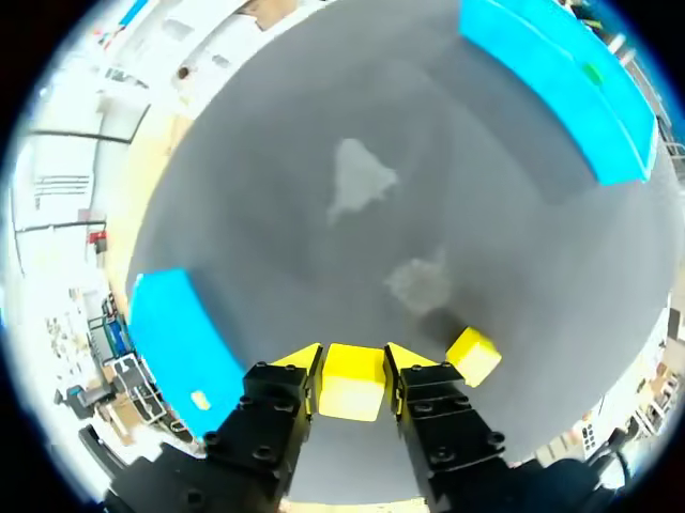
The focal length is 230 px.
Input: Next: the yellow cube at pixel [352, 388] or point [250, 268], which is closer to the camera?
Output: The yellow cube at pixel [352, 388]
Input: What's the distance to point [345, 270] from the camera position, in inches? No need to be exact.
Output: Approx. 7 in
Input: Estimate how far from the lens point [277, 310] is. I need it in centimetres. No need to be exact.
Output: Approx. 21 cm
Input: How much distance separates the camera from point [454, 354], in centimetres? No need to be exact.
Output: Approx. 16 cm
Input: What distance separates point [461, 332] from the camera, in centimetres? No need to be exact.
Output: Approx. 17 cm
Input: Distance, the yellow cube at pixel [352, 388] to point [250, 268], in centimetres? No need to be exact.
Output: Approx. 16 cm
